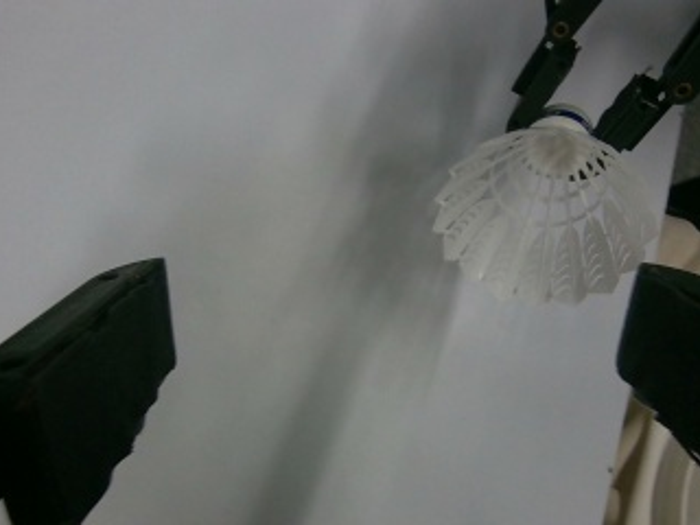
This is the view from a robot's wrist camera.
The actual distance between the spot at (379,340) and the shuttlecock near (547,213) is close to 90 millimetres.
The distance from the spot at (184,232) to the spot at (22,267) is 70 millimetres.
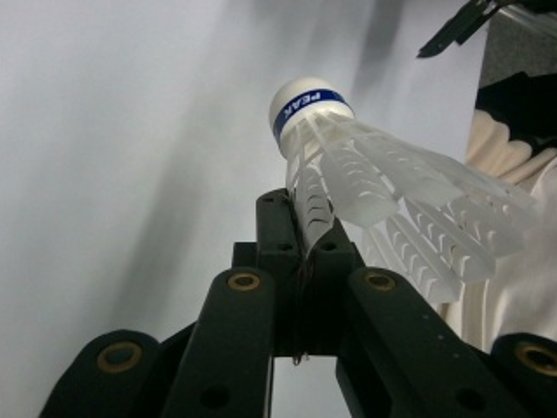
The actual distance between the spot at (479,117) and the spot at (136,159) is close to 316 millimetres.
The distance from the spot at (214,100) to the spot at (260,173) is 55 millimetres.
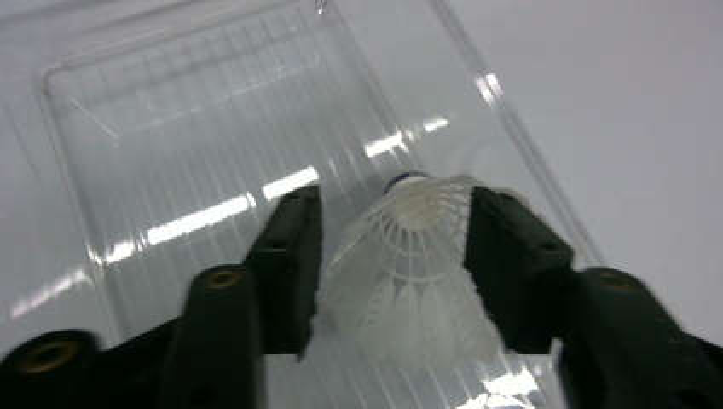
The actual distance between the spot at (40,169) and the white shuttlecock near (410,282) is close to 176 millimetres.
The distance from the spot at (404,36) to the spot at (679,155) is 161 millimetres.
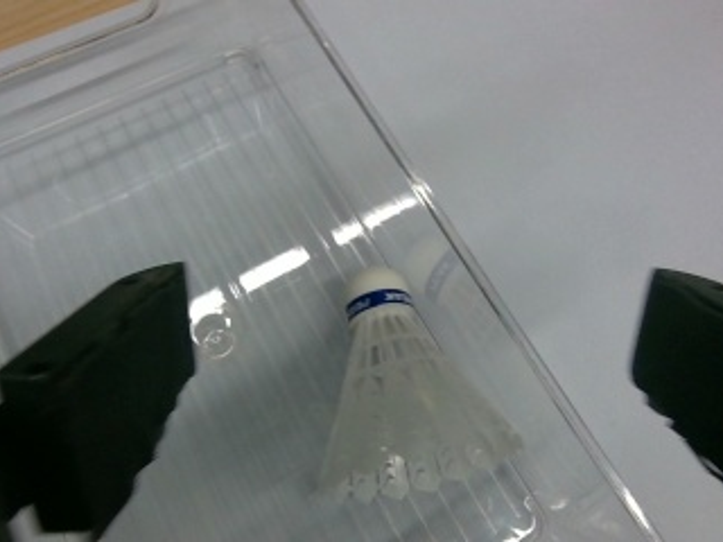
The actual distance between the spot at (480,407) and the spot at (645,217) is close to 118 millimetres.
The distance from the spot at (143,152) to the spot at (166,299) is 165 millimetres.
